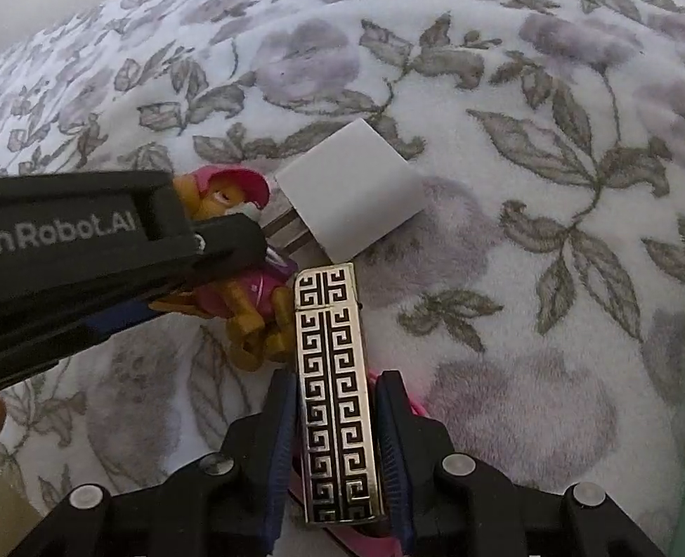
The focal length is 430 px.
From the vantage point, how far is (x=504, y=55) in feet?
0.609

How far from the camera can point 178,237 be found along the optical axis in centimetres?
10.2

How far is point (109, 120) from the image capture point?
10.12 inches

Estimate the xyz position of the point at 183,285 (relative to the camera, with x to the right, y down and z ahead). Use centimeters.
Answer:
(-4.4, 0.2, 11.5)

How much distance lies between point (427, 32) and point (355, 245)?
138 millimetres

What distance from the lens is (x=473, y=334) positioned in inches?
5.56

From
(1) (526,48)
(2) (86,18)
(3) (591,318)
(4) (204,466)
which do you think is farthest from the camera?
(2) (86,18)

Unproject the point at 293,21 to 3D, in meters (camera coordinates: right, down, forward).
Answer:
(-0.029, -0.156, 0.229)

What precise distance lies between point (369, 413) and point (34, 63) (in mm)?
574

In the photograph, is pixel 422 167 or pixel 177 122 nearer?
pixel 422 167

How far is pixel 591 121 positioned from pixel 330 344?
0.148 m

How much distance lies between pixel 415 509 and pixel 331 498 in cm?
3.5

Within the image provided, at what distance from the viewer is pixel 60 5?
1.424 ft

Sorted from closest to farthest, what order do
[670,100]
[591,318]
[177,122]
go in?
[591,318], [670,100], [177,122]

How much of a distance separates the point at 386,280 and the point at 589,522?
111 mm

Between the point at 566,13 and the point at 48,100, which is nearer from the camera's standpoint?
the point at 566,13

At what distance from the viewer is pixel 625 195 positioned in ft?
0.472

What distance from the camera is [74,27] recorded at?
396 mm

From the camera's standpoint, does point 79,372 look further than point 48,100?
No

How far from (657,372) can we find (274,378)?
126mm

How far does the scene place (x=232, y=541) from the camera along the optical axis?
6.5cm

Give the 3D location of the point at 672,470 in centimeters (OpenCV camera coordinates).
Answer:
(11.0, 6.4, 10.2)

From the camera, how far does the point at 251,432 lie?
0.093 meters
